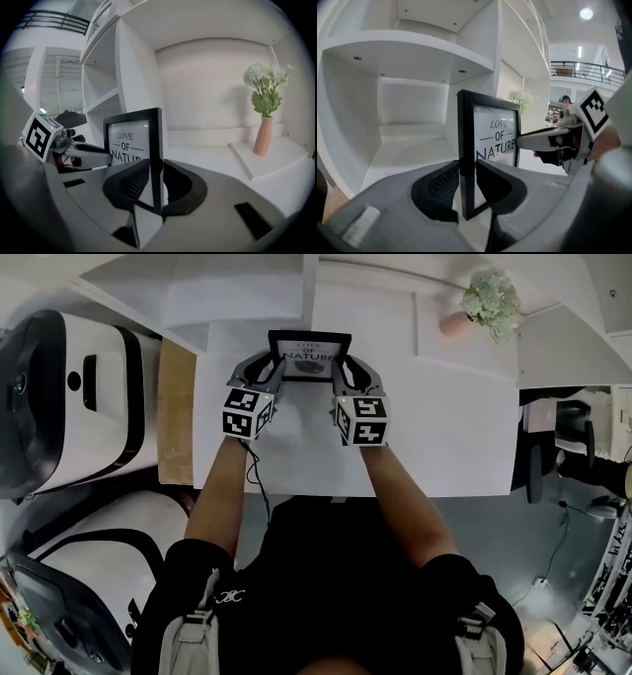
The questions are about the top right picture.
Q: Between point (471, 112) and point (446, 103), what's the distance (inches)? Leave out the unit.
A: 10.3
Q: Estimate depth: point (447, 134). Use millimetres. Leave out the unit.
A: 330
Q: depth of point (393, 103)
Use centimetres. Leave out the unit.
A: 20.9
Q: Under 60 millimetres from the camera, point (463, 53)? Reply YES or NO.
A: NO
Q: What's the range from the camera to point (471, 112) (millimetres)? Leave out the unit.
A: 105
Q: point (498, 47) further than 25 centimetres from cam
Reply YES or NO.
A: NO
